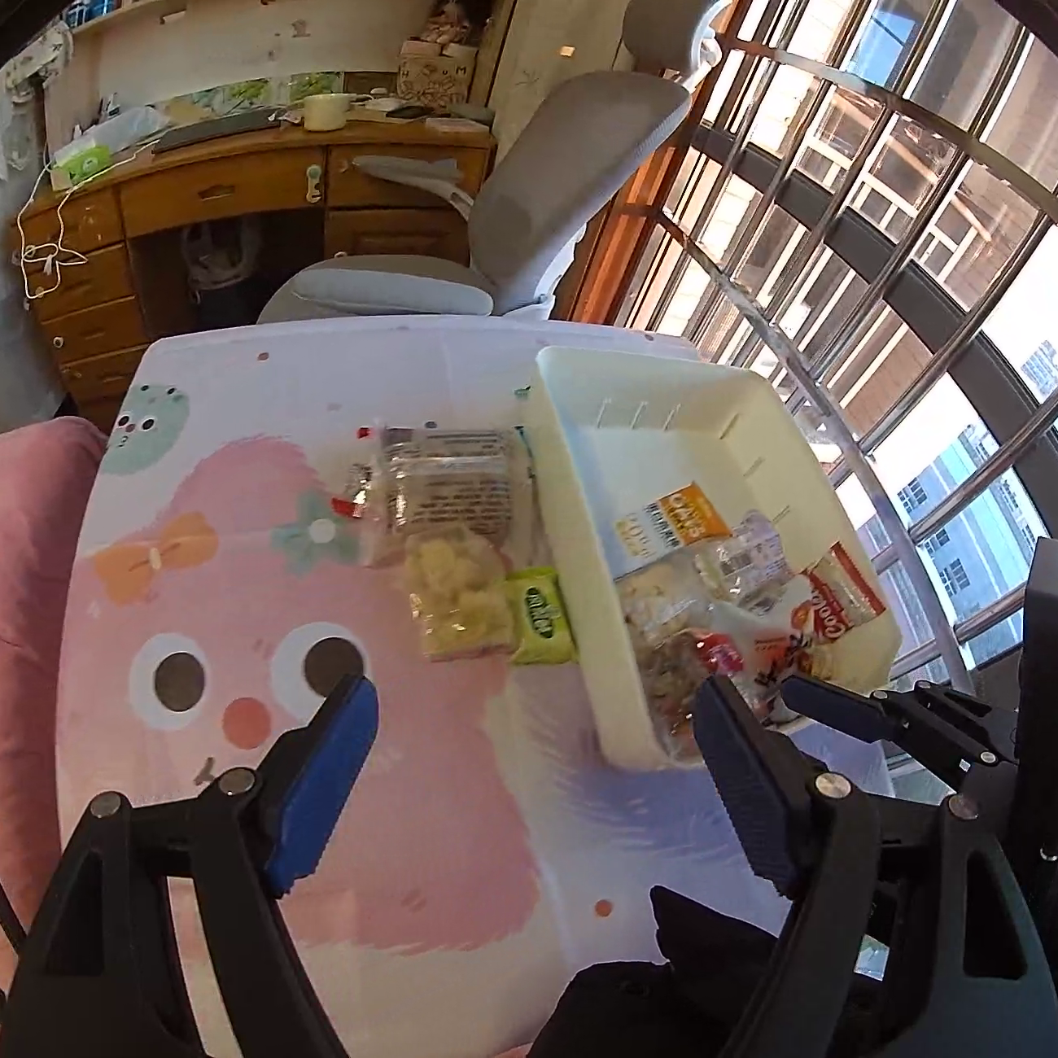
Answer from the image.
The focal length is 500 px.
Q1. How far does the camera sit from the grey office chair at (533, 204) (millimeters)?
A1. Roughly 612 millimeters

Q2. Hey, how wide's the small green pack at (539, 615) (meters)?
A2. Roughly 0.036 meters

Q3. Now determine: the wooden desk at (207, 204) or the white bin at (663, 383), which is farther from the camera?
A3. The wooden desk

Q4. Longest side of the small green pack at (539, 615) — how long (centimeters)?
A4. Roughly 7.0 centimeters

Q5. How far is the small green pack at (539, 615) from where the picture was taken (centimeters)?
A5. Roughly 33.6 centimeters

